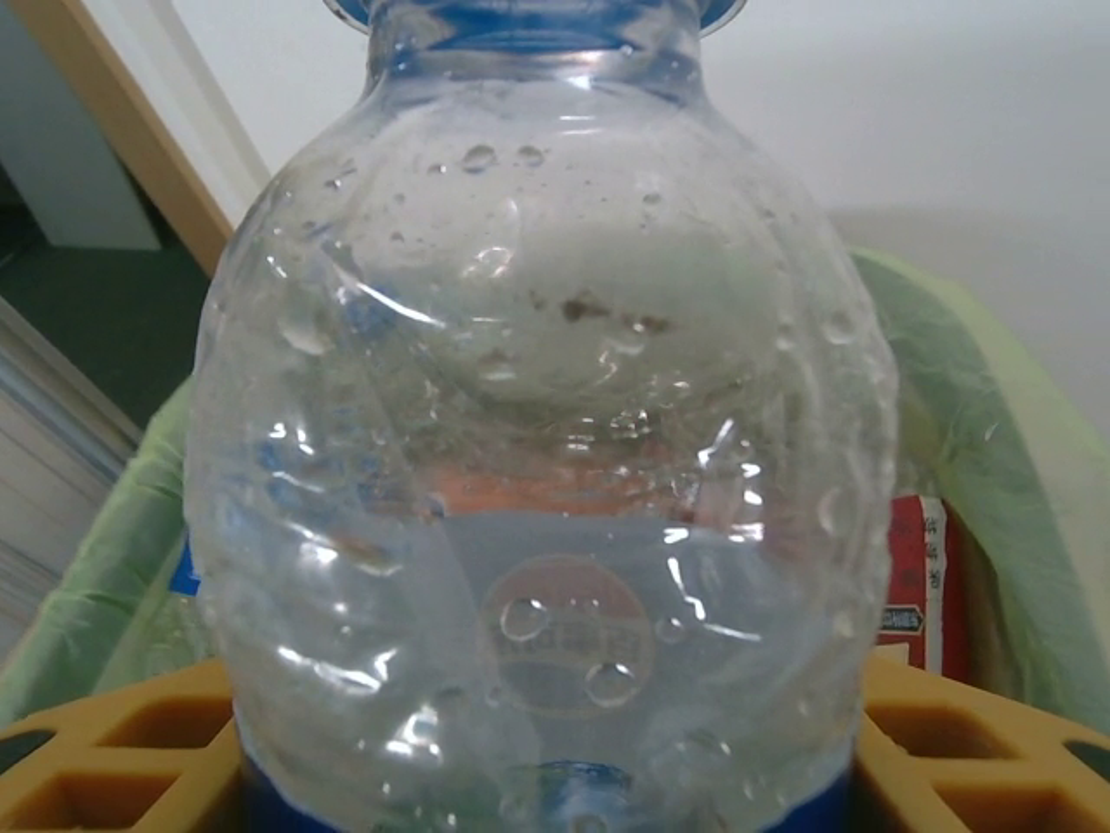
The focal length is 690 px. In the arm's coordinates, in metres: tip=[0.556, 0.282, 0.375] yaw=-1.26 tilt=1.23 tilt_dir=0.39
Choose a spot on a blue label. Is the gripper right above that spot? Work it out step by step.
Blue label: pixel (182, 589)
Where the gripper would land: (612, 766)
Error right in the picture ≈ -0.137 m
Error up in the picture ≈ 0.066 m
Picture right, in the arm's axes = (cos(yaw), sin(yaw)) = (cos(-1.26), sin(-1.26)) = (0.306, -0.952)
Picture up, in the arm's axes = (-sin(yaw), cos(yaw)) = (0.952, 0.306)
Move = error right × picture right + error up × picture up = -0.137 × (0.306, -0.952) + 0.066 × (0.952, 0.306) = (0.021, 0.151) m
New position = tip + move = (0.556, 0.282) + (0.021, 0.151) = (0.577, 0.433) m
Length of the move = √(0.021² + 0.151²) = 0.152 m
Lined up (within 0.02 m)? 0.152 ≥ 0.02, so no
